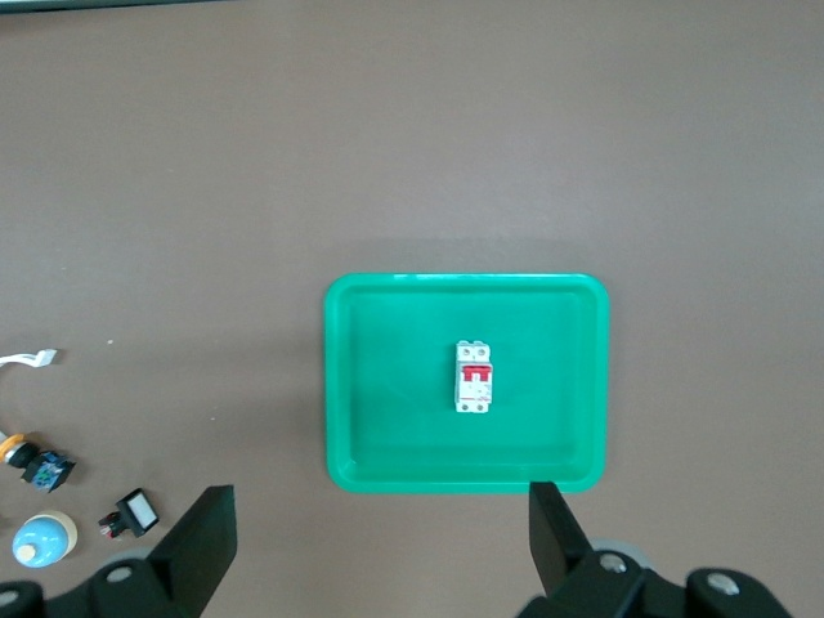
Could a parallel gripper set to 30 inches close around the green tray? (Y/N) Y
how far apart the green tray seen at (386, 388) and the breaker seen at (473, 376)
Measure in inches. 4.8
